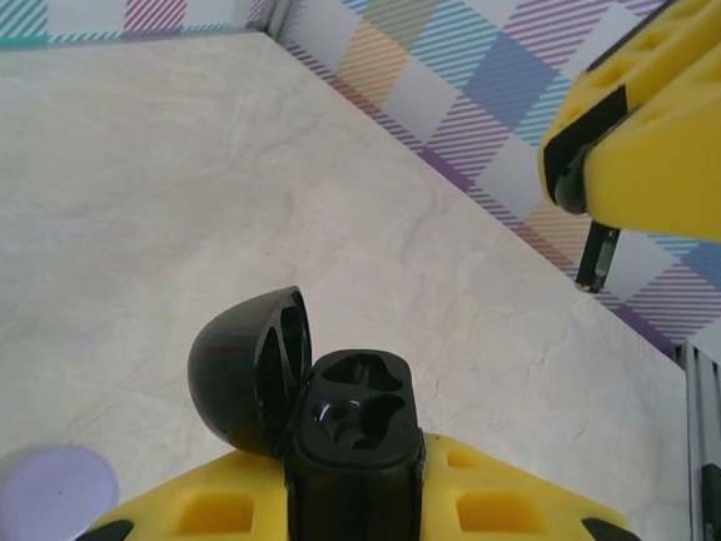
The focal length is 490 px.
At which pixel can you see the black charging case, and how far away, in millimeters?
(351, 431), 82 millimeters

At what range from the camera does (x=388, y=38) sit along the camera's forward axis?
686 millimetres

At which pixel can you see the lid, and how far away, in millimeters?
(249,367), 69 millimeters

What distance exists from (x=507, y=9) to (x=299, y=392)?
64.3 cm

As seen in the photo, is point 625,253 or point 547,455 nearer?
point 547,455

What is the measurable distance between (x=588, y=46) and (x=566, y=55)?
2.5cm

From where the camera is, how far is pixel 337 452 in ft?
0.23

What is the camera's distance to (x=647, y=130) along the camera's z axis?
0.09 metres

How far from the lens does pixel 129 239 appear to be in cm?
34.6

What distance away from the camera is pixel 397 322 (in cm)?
41.6

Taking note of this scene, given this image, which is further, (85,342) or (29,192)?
(29,192)

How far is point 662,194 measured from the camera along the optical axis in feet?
0.30

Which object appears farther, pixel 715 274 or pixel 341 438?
pixel 715 274

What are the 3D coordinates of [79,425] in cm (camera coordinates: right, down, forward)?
(-14.7, 8.1, 25.1)

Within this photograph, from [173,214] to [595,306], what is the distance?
1.614 feet

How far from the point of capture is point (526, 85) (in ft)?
2.05

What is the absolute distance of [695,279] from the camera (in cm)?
62.0

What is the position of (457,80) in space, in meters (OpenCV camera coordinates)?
(0.130, -0.254, 0.664)

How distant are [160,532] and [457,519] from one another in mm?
36
